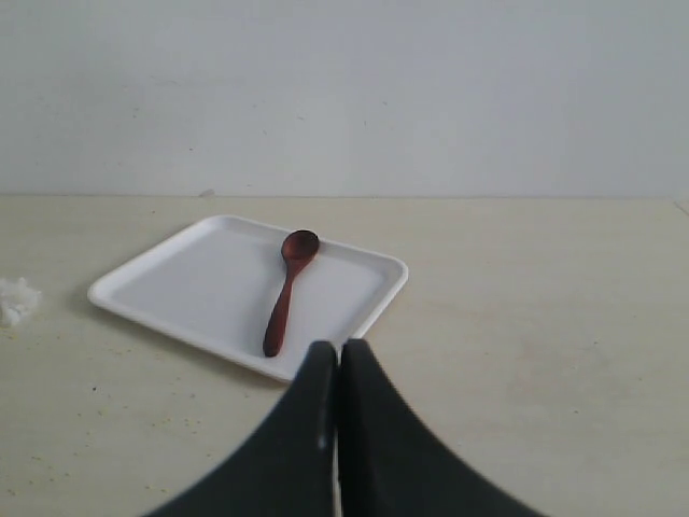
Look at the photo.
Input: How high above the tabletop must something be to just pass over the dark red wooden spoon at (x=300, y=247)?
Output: Approx. 0.6 inches.
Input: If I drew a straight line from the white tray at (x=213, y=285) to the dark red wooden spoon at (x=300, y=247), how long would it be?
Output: Approx. 3.9 inches.
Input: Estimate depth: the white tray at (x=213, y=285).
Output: Approx. 20.2 inches.
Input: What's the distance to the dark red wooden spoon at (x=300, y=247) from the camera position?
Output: Approx. 21.9 inches.
